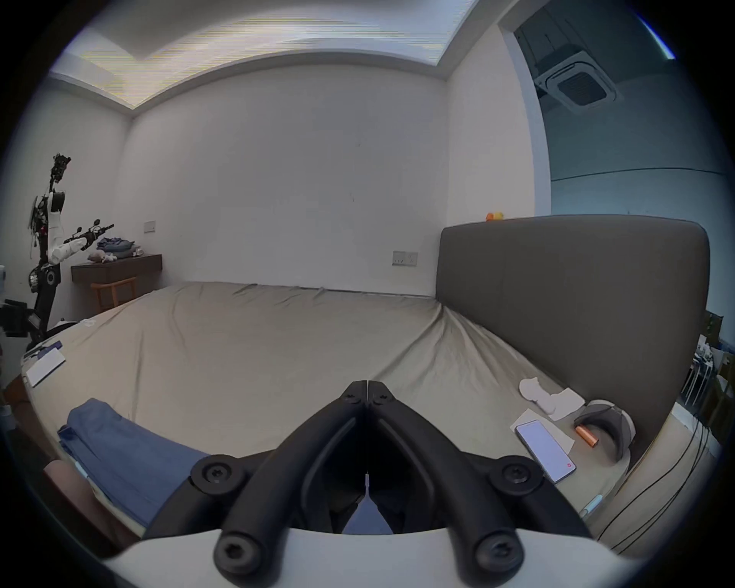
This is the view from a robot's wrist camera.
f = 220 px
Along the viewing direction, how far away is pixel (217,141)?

approximately 1132 millimetres

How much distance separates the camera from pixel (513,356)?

approximately 638 millimetres

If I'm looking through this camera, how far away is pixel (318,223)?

approximately 1382 millimetres

